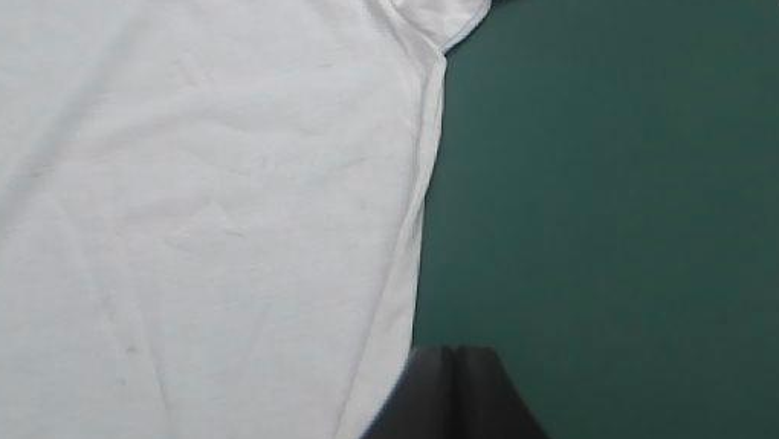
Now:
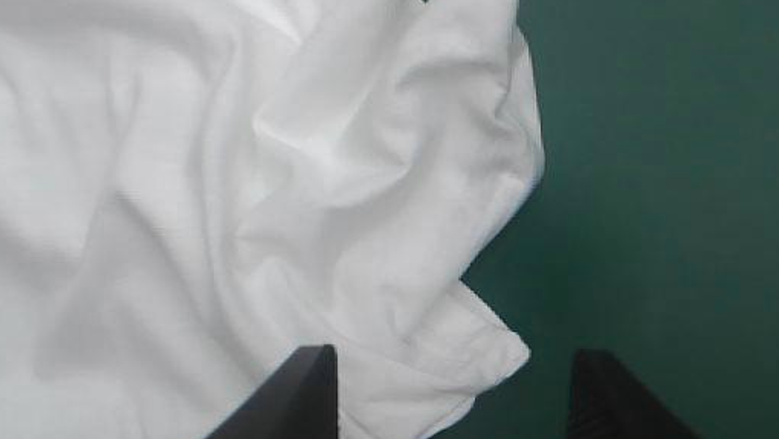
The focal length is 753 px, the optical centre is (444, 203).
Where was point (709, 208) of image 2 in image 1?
[533, 375]
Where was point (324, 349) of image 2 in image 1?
on the gripper
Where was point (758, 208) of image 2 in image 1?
[569, 372]
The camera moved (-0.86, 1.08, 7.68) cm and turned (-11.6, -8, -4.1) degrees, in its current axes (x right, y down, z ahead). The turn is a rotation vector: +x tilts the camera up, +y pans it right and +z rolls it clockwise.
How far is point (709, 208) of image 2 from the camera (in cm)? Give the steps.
Match in image 1: (533, 375)
Lens distortion: small
Corrected for the turn = (533, 375) rotated by (11.6, 8, 4.1) degrees = (631, 232)
Parallax in x = 631 - 709 = -78 px
Pixels from centre = 631 - 444 = 187 px
Depth = (focal length * move right - pixels from centre * move ahead) / parallax = (753 * (-0.86) - 187 * 7.68) / (-78) = (-647.58 - 1436.16) / (-78) = -2083.74 / (-78) = 26.7 cm
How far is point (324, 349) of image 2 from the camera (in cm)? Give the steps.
Match in image 1: it moves with the camera, so can't triangulate
Depth: about 11.7 cm
